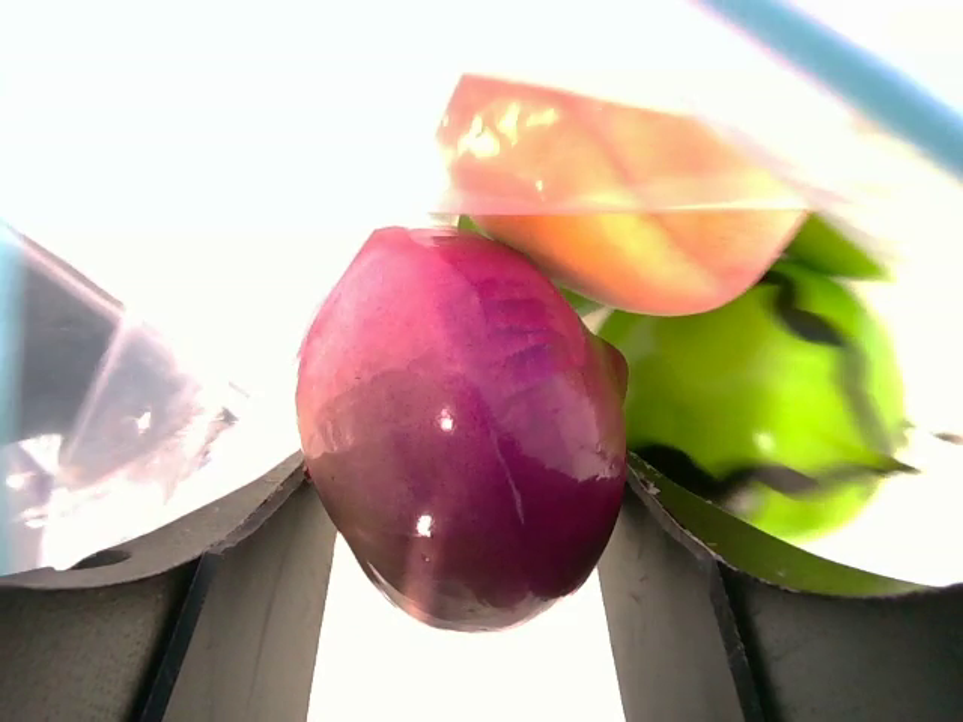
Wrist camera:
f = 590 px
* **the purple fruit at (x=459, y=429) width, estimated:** 0.058m
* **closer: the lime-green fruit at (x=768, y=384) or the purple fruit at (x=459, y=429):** The purple fruit
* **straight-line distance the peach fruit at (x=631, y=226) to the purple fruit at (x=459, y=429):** 0.058m
